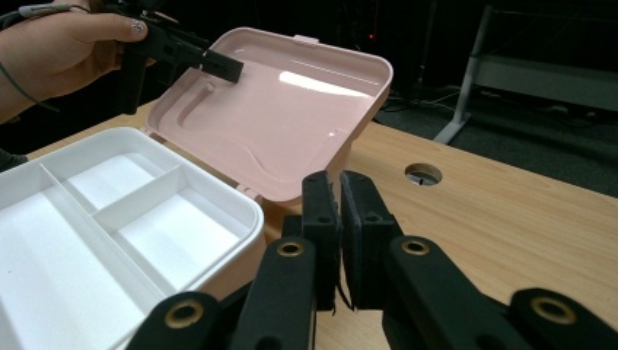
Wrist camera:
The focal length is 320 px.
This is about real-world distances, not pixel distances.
How far is the point at (596,134) away from the point at (446,298)? Reply in plain English.
The distance from the point at (596,134) to the point at (446,298) is 2.11 metres.
How far is the point at (45,280) away from the point at (292,70)? Reply in plain English.
The distance from the point at (45,280) to the point at (292,70) is 0.27 metres.
How far is the point at (168,59) away from the point at (105,22)? Reply in plain English.
The distance from the point at (168,59) to the point at (105,22) is 0.06 metres.
Which object has the greater depth, the point at (105,22) or the point at (292,70)? Reply in plain English.
Of the point at (105,22) and the point at (292,70), the one sitting further away is the point at (292,70).
How far from the camera would you say the point at (309,104) is? Reply in plain English.
From the lens, the point at (309,104) is about 0.31 metres away.
Tell me if the point at (168,59) is beyond 0.14 metres from the camera. Return a boolean.
True
Depth ordering question: the point at (45,280) in front of the point at (446,298) relative to the camera? Return a boolean.
False
